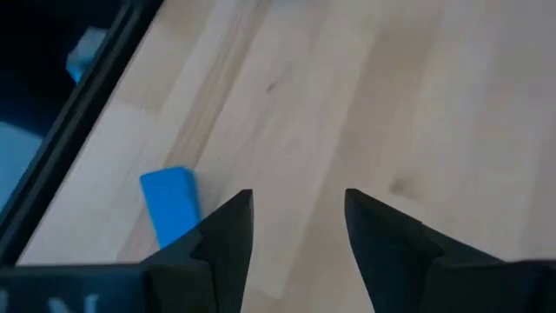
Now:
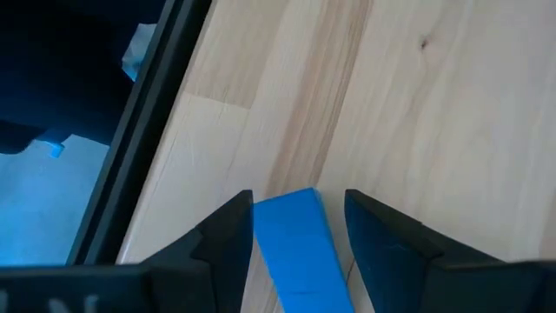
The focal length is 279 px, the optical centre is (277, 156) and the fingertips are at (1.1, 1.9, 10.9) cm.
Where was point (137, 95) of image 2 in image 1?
[75, 97]
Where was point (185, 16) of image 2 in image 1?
[124, 39]
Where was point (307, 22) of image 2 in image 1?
[203, 64]
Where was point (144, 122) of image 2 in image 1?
[79, 118]
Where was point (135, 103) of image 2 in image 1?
[72, 104]
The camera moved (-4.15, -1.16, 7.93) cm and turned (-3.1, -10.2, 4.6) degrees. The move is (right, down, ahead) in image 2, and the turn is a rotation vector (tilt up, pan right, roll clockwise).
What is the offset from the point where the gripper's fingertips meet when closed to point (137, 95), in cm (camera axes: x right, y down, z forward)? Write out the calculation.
Match in image 1: (75, 97)
Lens distortion: small
With the camera's turn undone = (75, 97) rotated by (3.1, 10.2, -4.6) degrees = (137, 101)
Shift in y = 101 - 95 = 6 px, too small to triangulate
Estimated depth ~ 15.6 cm
Right of the camera = (x - centre x) * depth / focal length = (137 - 277) * 15.6 / 279 = -7.8 cm
Down from the camera = (y - centre y) * depth / focal length = (95 - 156) * 15.6 / 279 = -3.4 cm
From the fingertips = (right, down, depth) - fingertips = (-7.8, -3.4, 15.6) - (1.1, 1.9, 10.9) = (-8.9, -5.3, 4.7) cm
Between the fingers? no
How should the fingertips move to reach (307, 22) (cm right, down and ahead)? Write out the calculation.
Match in image 1: (203, 64)
Lens distortion: small
With the camera's turn undone = (203, 64) rotated by (3.1, 10.2, -4.6) degrees = (246, 55)
Shift in x = 246 - 307 = -61 px
Pixels from centre = 246 - 277 = -31 px
Depth = (focal length * move right - pixels from centre * move ahead) / shift = (279 * (-4.15) - (-31) * 7.93) / (-61) = (-1157.85 - (-245.83)) / (-61) = -912.02 / (-61) = 15.0 cm
Right of the camera = (x - centre x) * depth / focal length = (307 - 277) * 15.0 / 279 = 1.6 cm
Down from the camera = (y - centre y) * depth / focal length = (22 - 156) * 15.0 / 279 = -7.2 cm
From the fingertips = (right, down, depth) - fingertips = (1.6, -7.2, 15.0) - (1.1, 1.9, 10.9) = (0.5, -9.1, 4.1) cm
Between the fingers? no
